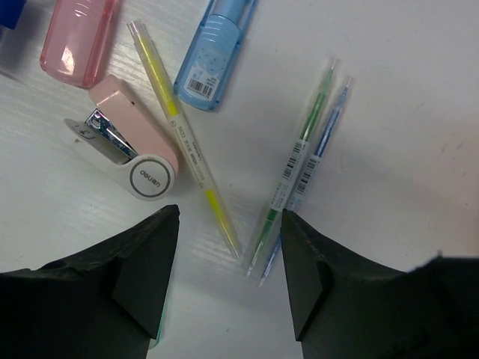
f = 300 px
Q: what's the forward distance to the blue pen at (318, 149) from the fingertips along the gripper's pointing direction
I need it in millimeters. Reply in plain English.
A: Ignoring sideways offset, the blue pen at (318, 149) is ahead of the fingertips along the gripper's axis by 57 mm.
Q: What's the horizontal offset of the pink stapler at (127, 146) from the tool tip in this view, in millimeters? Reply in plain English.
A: For the fingers to line up with the pink stapler at (127, 146), the hand should shift 54 mm to the left.
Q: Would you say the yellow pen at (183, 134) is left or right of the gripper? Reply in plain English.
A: To center on the yellow pen at (183, 134), the arm must translate left.
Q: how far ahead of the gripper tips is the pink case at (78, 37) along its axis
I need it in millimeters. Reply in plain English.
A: Along where the gripper points, the separation between its tips and the pink case at (78, 37) is 68 mm.
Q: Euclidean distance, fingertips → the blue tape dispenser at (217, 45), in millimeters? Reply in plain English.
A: The gap between the jaw tips and the blue tape dispenser at (217, 45) is about 91 mm.
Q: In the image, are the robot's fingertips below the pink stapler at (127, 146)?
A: Yes.
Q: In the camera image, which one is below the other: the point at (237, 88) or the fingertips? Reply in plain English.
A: In the camera image, the fingertips are below the point at (237, 88).
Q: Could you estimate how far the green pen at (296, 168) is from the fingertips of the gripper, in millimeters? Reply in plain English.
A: The Euclidean distance from the gripper fingertips to the green pen at (296, 168) is 67 mm.
